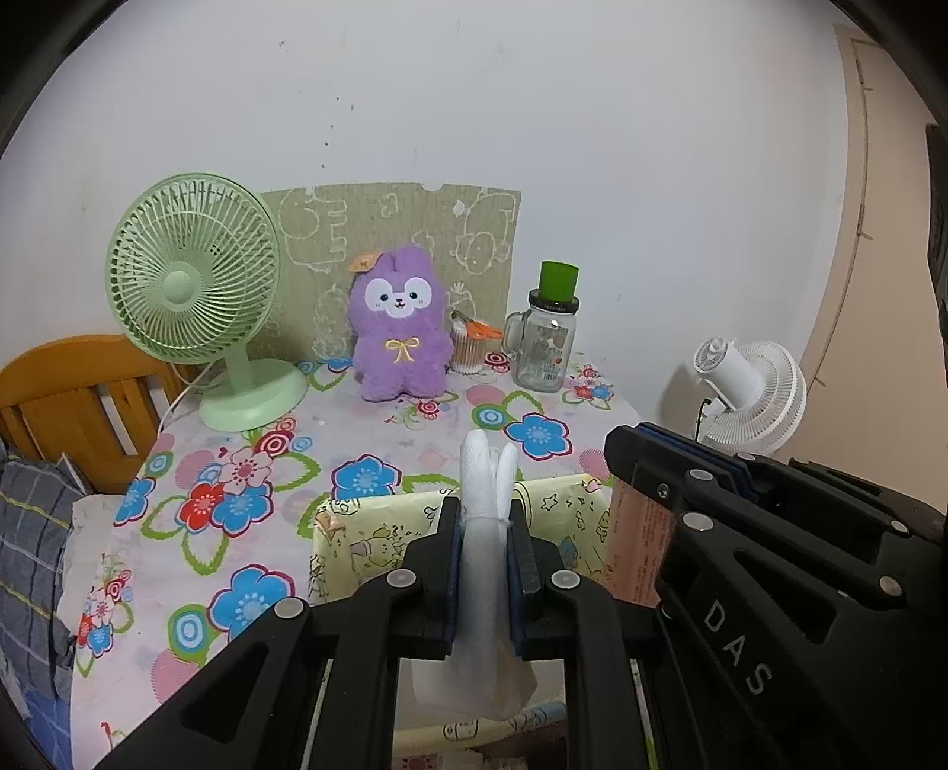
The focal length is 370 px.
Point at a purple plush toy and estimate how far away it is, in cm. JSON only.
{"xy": [396, 303], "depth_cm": 45.7}
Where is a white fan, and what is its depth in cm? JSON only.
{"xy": [758, 381], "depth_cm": 59.7}
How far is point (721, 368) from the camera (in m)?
0.59
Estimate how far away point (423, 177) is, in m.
0.45
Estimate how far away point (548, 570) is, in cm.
8.3
